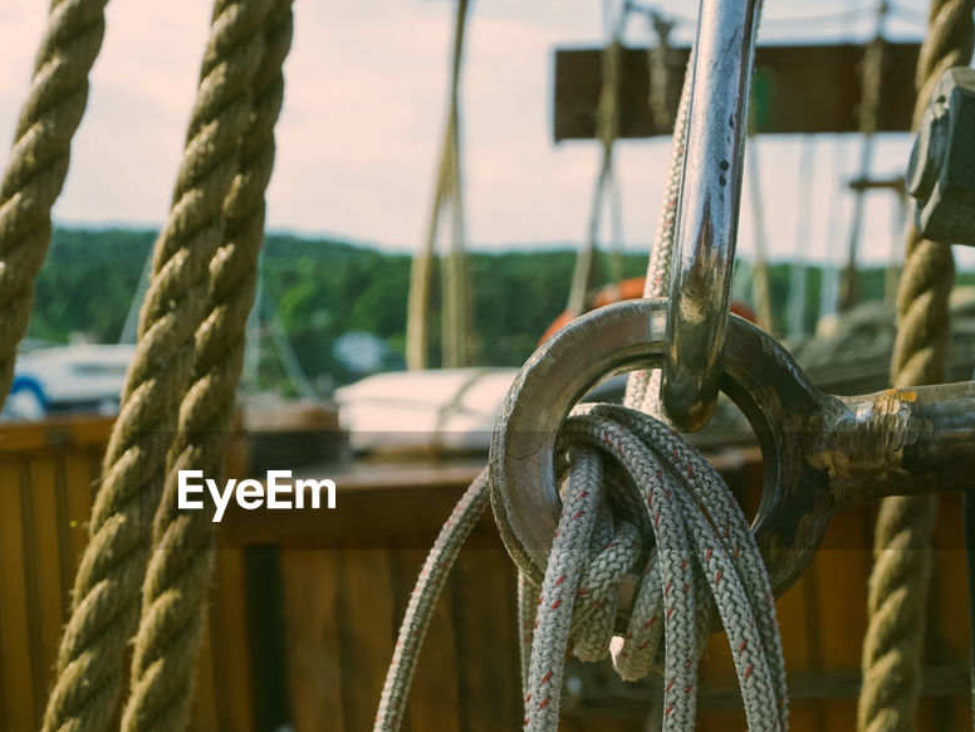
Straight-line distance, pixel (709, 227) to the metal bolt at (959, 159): four inches.
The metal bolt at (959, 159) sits nineteen inches from the camera.
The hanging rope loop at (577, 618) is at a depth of seventeen inches.
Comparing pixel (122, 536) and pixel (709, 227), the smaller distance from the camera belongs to pixel (709, 227).
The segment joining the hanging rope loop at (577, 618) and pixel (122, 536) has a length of five inches.
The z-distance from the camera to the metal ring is seventeen inches.
